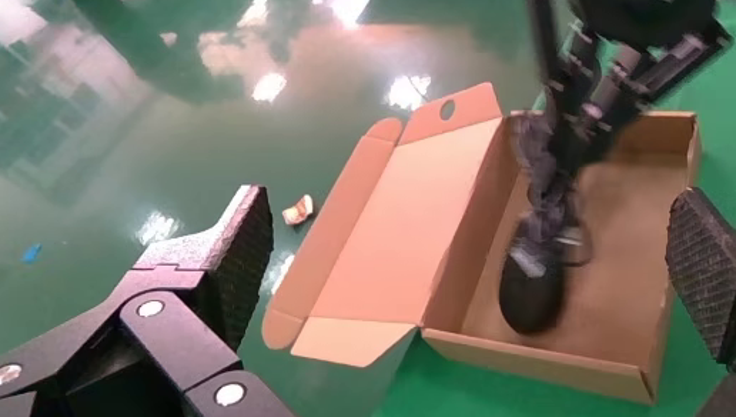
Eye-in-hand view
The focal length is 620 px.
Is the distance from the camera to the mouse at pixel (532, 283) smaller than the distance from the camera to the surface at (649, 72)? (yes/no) No.
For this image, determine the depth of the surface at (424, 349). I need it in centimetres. Approx. 54.8 cm.
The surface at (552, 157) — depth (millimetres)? Approx. 414 mm.
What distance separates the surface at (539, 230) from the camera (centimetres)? Approx. 45.7 cm.
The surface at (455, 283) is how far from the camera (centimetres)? Approx. 53.4 cm.
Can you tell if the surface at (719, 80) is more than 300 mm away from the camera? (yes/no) Yes.
